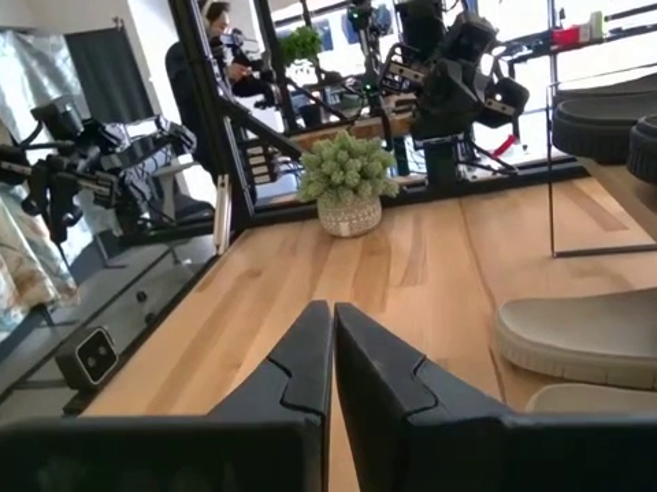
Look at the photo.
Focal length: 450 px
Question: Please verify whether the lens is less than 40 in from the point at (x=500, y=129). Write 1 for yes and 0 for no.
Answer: 1

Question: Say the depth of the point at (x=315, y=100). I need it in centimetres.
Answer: 216.4

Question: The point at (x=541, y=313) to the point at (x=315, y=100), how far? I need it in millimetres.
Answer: 1974

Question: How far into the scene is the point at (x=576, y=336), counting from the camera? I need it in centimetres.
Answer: 32.3

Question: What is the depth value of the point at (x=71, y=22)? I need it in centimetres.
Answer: 357.0

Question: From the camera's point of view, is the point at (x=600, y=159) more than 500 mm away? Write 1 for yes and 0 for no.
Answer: 0

